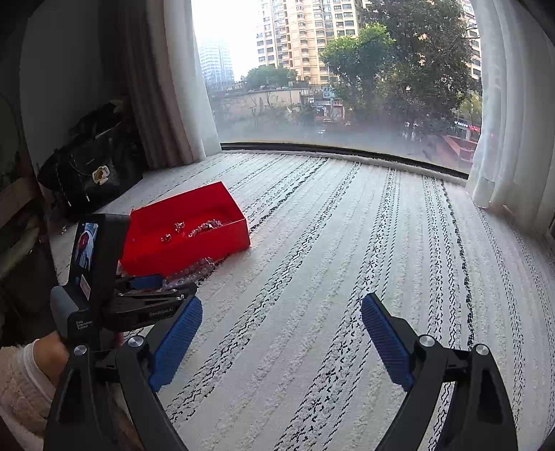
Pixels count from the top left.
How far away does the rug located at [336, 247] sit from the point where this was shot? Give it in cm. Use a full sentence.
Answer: The z-distance from the camera to the rug located at [336, 247] is 32.3 cm.
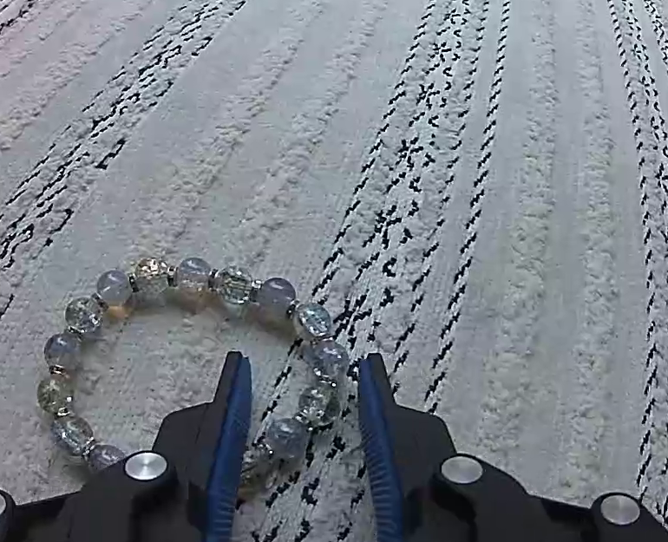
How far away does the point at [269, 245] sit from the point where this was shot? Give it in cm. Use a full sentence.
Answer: The z-distance from the camera to the point at [269, 245] is 15.3 cm.
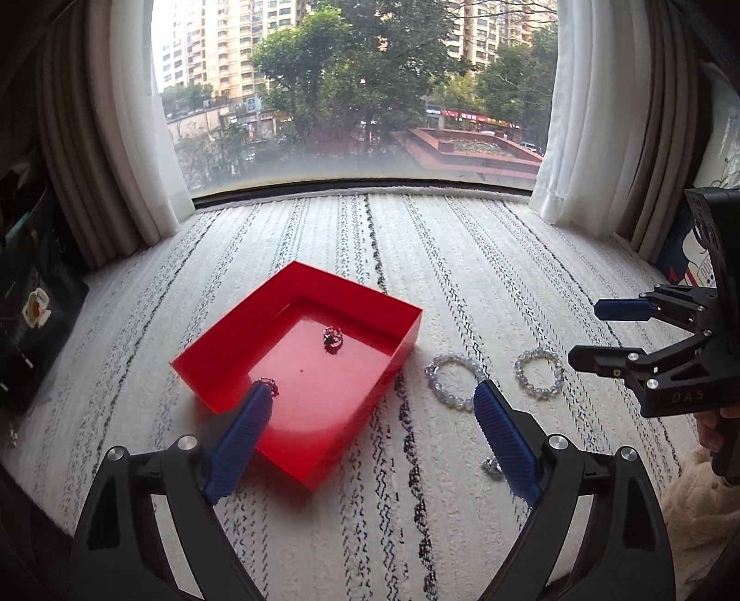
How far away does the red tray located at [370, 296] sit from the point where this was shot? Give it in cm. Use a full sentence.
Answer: The z-distance from the camera to the red tray located at [370, 296] is 31.4 cm.
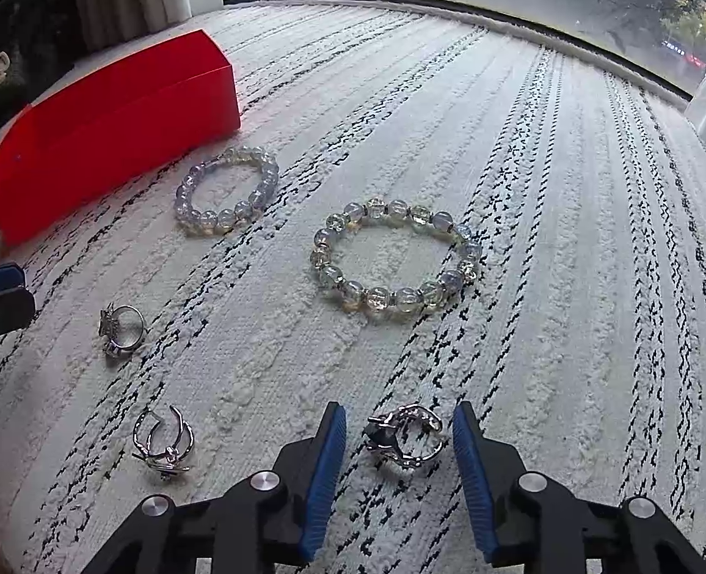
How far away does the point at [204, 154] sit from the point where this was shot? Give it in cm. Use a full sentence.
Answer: The z-distance from the camera to the point at [204, 154] is 23.2 cm.
